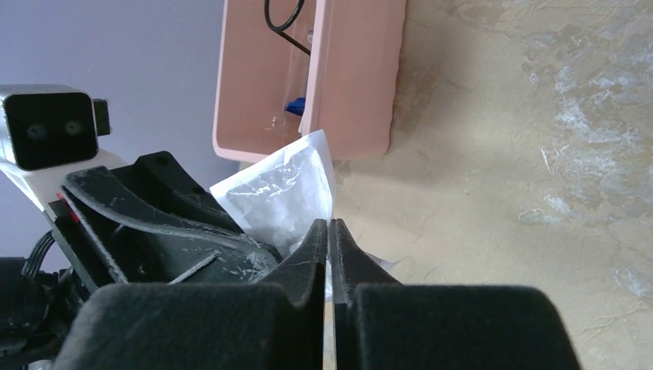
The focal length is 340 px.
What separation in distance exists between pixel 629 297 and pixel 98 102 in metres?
0.387

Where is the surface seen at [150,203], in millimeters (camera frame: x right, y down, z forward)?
(-106, 7, 194)

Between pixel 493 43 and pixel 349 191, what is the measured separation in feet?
0.786

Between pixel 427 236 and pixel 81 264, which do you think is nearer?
pixel 81 264

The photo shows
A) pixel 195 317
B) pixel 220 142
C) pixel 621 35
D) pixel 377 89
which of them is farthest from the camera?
pixel 220 142

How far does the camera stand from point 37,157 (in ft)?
0.591

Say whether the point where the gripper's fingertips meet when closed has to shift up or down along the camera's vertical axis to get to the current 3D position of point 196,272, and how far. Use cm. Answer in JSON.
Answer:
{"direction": "down", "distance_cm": 2.5}

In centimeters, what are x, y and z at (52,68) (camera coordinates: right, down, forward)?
(-43.4, -18.9, 51.2)

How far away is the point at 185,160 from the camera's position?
0.687 meters

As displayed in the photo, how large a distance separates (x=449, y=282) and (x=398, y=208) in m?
0.100

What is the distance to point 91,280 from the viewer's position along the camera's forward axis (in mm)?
171

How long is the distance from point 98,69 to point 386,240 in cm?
54.0

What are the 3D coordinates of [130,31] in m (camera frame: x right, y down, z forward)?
(-0.338, -0.266, 0.553)

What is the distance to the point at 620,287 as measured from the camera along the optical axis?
9.74 inches

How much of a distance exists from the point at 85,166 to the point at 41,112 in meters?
0.035

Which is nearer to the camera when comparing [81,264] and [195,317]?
[195,317]

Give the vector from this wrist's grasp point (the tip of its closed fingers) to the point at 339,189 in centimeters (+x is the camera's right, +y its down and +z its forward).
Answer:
(1.1, -1.7, 32.6)

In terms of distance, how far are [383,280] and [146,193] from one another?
0.167 meters

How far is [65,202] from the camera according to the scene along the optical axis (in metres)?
0.175

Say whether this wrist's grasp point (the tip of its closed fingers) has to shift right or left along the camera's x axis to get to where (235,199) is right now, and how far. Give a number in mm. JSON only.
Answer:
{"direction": "left", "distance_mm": 43}

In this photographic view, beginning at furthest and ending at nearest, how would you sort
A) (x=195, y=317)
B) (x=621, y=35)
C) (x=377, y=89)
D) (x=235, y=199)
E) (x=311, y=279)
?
(x=377, y=89)
(x=621, y=35)
(x=235, y=199)
(x=311, y=279)
(x=195, y=317)

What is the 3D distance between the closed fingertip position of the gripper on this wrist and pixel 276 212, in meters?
0.024

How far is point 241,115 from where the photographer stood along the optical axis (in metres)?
0.459

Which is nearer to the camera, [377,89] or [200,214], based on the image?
[200,214]

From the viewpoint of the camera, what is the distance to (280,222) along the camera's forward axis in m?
0.153

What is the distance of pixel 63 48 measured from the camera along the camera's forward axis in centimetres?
51.1

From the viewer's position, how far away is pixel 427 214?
1.213 ft
